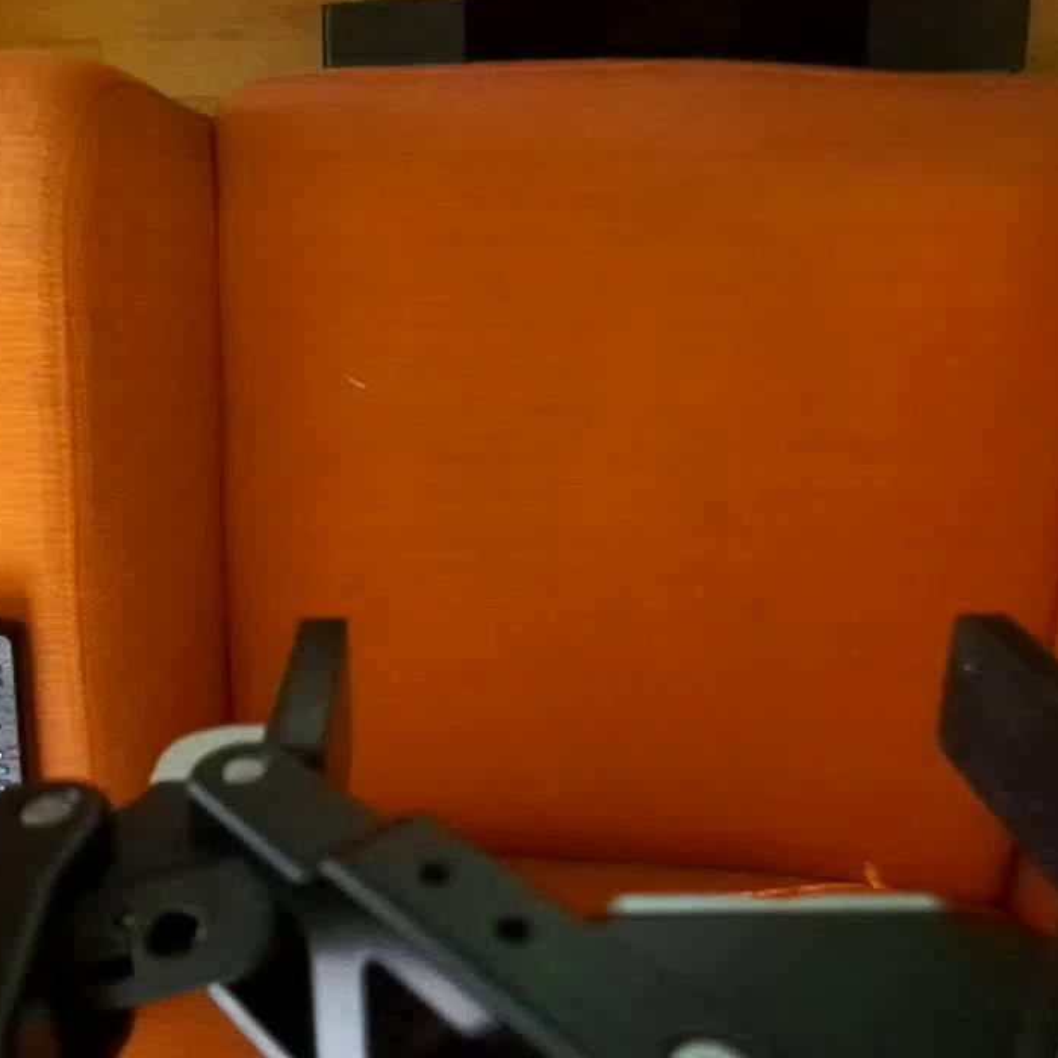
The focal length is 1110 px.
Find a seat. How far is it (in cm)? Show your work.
Pixel: (647, 377)
Endpoints: (599, 854), (680, 63)
Size in the image = sqrt((680 - 599)**2 + (854 - 63)**2) = 795 px
True size ~ 53.4 cm
Distance = focal length * true size / size in the image = 1110 * 53.4 / 795 = 74.6 cm
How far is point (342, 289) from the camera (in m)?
0.718
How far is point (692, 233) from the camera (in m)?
0.694
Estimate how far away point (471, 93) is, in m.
0.694
